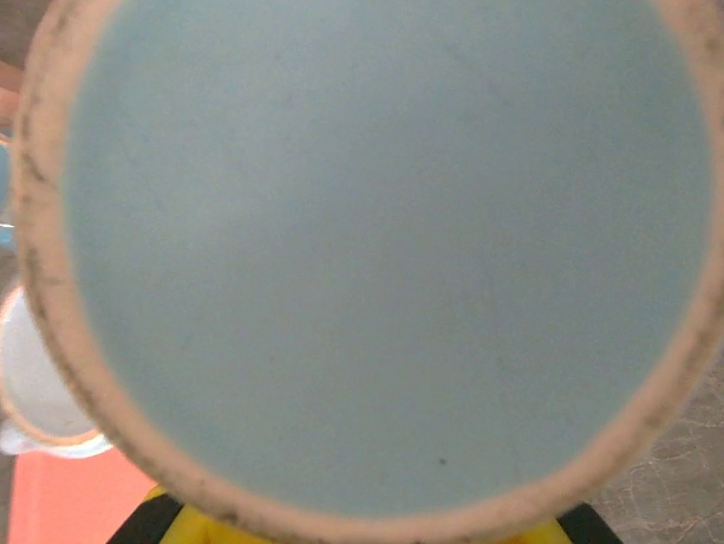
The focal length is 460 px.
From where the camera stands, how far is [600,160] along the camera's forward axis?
0.054 metres

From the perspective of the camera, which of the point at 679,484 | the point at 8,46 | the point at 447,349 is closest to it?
the point at 447,349

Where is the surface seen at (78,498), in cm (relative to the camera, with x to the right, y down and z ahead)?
(-19.4, 15.4, 31.5)

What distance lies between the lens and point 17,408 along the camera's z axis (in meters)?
0.233

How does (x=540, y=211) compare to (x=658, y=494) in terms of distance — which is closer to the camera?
(x=540, y=211)

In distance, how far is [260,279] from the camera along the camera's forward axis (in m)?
0.054

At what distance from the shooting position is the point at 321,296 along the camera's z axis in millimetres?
53

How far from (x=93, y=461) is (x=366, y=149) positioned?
348mm

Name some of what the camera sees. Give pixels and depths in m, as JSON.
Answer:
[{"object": "pale blue mug", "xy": [371, 247], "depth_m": 0.053}]

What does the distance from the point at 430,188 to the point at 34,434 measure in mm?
261

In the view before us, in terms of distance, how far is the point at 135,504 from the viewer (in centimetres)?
30.5

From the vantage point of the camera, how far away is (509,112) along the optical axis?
54 mm

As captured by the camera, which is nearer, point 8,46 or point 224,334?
point 224,334

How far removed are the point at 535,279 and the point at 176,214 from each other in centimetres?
4.3

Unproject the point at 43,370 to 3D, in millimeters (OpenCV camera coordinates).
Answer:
(-161, 50, 232)

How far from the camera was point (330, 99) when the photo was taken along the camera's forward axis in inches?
2.13

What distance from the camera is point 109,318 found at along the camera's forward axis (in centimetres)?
5.4
